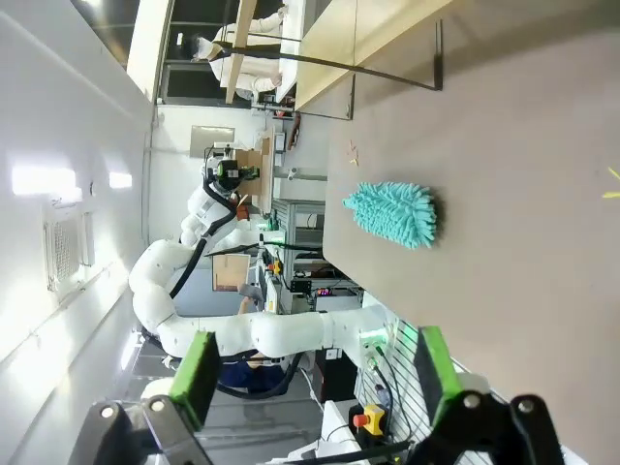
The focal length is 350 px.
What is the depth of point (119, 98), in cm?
412.8
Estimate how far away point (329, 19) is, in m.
0.620
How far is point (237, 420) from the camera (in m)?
4.022
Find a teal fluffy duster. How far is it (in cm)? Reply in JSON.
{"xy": [392, 210], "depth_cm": 61.6}
